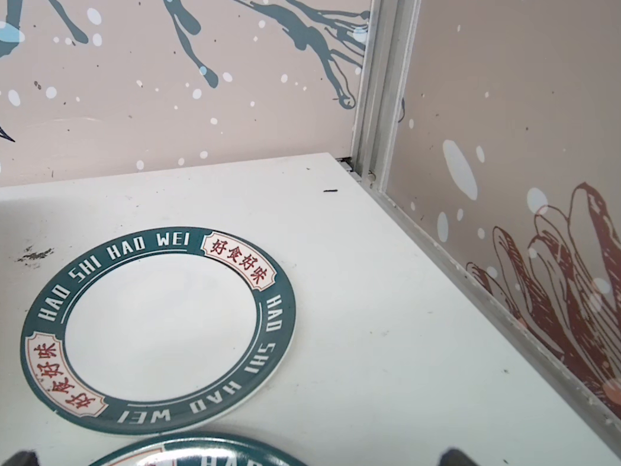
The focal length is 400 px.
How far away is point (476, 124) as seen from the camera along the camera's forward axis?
1.277 feet

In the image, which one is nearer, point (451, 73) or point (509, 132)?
point (509, 132)

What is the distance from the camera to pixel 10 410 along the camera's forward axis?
197mm

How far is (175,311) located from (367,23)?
1.243 ft

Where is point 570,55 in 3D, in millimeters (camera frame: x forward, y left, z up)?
(303, -166, 109)

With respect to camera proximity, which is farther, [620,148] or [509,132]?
[509,132]

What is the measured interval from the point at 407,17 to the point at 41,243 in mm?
427

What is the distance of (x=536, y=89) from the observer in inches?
13.00

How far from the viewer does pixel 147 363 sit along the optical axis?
0.785ft

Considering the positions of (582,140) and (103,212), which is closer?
(582,140)

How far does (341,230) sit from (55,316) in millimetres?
249

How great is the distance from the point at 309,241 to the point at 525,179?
173 mm

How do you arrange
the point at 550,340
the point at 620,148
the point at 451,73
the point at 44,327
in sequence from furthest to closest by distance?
the point at 451,73
the point at 550,340
the point at 620,148
the point at 44,327

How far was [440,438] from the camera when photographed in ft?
0.756

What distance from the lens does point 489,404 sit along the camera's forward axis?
0.253 meters

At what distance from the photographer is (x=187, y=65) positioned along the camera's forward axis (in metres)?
0.431

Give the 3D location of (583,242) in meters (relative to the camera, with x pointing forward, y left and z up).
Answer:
(0.314, -0.182, -0.007)

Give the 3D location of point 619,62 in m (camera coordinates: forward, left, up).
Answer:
(0.277, -0.178, 0.094)

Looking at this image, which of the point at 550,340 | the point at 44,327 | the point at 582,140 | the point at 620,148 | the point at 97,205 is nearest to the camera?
the point at 44,327

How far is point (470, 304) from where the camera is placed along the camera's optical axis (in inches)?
12.67

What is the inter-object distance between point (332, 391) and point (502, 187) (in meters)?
0.230

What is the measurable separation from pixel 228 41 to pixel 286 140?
0.433ft

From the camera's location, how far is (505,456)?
0.228 m
